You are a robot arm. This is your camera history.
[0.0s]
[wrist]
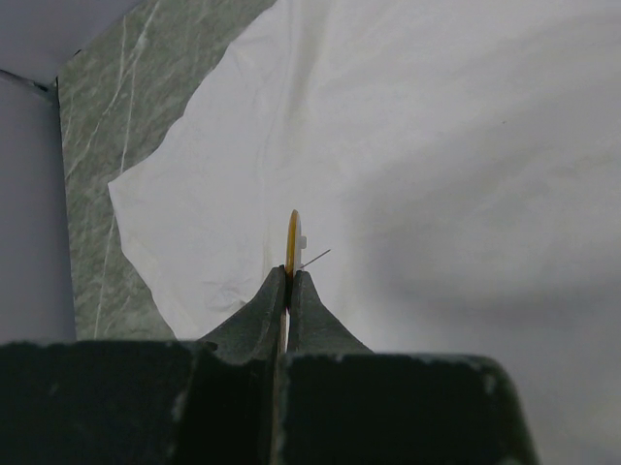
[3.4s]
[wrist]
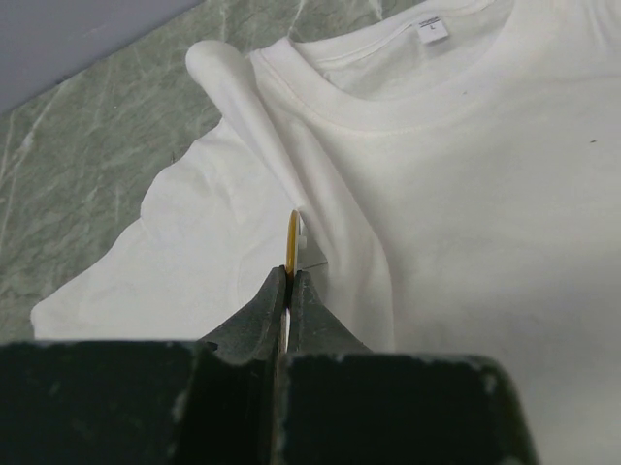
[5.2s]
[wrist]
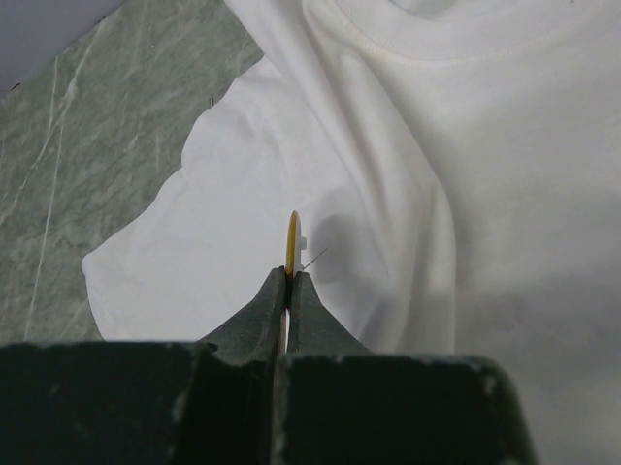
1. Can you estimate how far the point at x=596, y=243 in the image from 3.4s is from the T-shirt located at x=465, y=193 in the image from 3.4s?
The estimated distance from the point at x=596, y=243 in the image from 3.4s to the T-shirt located at x=465, y=193 in the image from 3.4s is 60 mm.
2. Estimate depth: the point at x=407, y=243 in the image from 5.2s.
The distance from the camera to the point at x=407, y=243 in the image from 5.2s is 162 mm.
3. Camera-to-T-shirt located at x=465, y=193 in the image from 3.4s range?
The distance from the camera to the T-shirt located at x=465, y=193 in the image from 3.4s comes out to 194 mm.
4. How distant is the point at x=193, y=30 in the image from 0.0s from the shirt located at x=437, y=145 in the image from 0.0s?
The distance of the shirt located at x=437, y=145 in the image from 0.0s from the point at x=193, y=30 in the image from 0.0s is about 244 mm.
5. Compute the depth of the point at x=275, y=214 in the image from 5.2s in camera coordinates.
The point at x=275, y=214 in the image from 5.2s is at a depth of 213 mm.
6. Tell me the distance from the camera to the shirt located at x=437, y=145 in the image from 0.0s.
The camera sees the shirt located at x=437, y=145 in the image from 0.0s at a depth of 223 mm.
